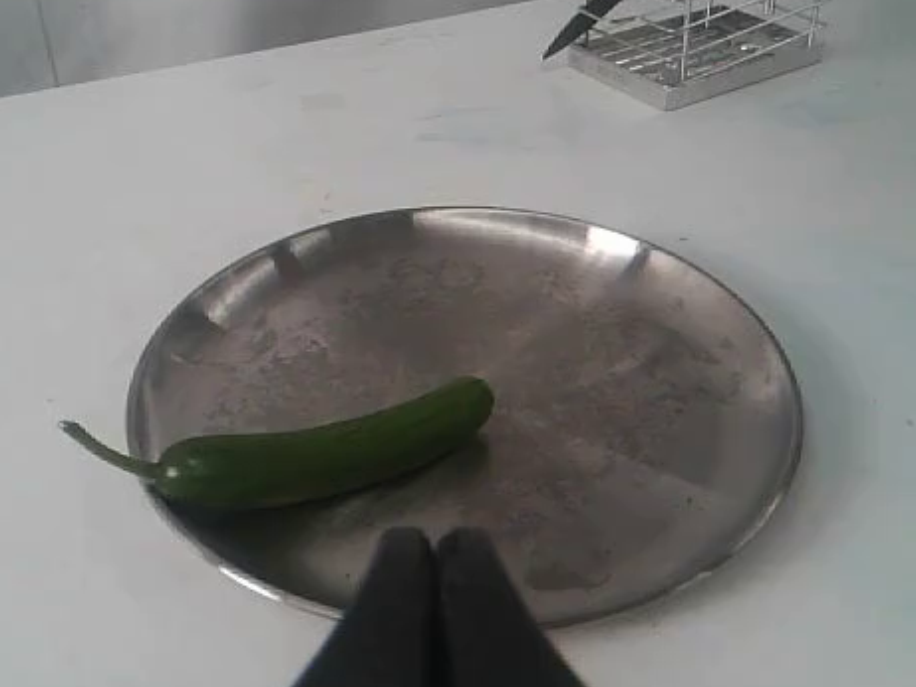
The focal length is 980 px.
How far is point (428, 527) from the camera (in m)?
0.336
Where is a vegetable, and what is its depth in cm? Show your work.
Pixel: (328, 457)
Opposite edges: (125, 470), (479, 430)
Size in the image = sqrt((479 - 125)^2 + (470 - 430)^2) = 356 px
Actual size ≈ 12.6 cm
Distance from the camera = focal length * actual size / size in the image = 980 * 12.6 / 356 = 34.7 cm
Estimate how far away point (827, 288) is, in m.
0.461
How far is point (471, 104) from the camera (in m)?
0.659
